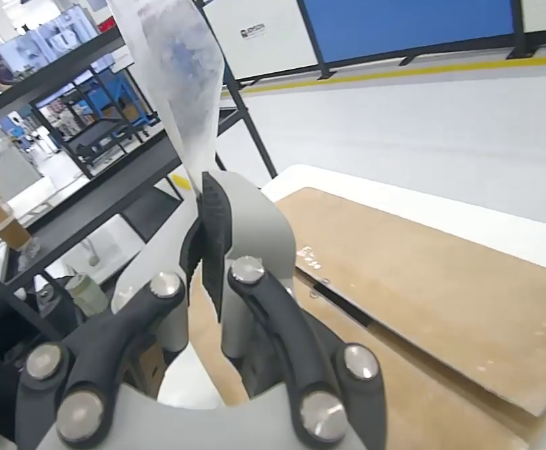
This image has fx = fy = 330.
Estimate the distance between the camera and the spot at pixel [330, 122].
roughly 81.0 inches
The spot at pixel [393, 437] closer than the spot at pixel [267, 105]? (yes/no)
yes
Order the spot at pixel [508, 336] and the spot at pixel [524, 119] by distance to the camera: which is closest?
the spot at pixel [508, 336]
